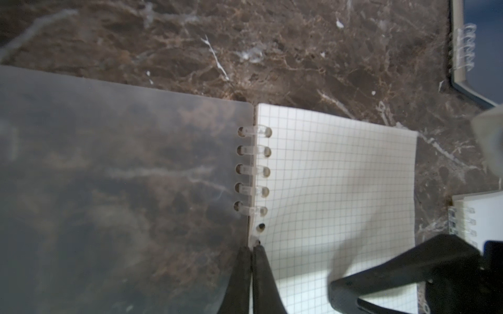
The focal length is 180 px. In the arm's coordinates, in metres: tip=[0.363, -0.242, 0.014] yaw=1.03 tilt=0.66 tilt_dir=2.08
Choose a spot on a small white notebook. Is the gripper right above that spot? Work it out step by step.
Small white notebook: pixel (338, 220)
Spot straight below the gripper: (247, 252)
Error right in the image ≈ 0.066 m
Error up in the image ≈ 0.010 m
Image right, in the arm's axes = (cos(yaw), sin(yaw)) = (cos(1.03), sin(1.03)) = (0.515, 0.857)
Image up, in the arm's axes = (-sin(yaw), cos(yaw)) = (-0.857, 0.515)
Move = error right × image right + error up × image up = 0.066 × (0.515, 0.857) + 0.010 × (-0.857, 0.515) = (0.025, 0.062) m
Target = tip + move = (0.363, -0.242) + (0.025, 0.062) = (0.388, -0.180) m
Distance to move = √(0.025² + 0.062²) = 0.067 m
Lined up (within 0.02 m)? 0.067 ≥ 0.02, so no
